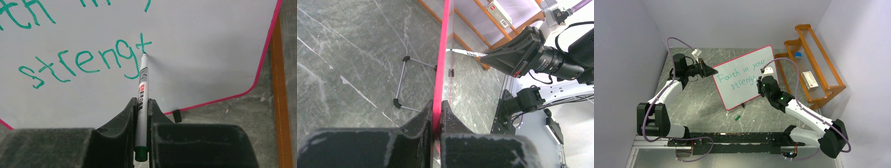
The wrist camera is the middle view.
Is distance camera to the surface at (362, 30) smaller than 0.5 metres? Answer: yes
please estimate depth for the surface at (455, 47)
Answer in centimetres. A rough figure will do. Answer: The depth is 60 centimetres.
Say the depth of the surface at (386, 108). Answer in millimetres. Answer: It's about 341 millimetres away.
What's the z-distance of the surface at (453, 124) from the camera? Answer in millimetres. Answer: Maybe 86 millimetres.
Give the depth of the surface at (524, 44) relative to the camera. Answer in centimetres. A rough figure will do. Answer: That's 30 centimetres.
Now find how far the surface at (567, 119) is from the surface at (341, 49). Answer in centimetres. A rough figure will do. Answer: Around 121 centimetres, point to point.
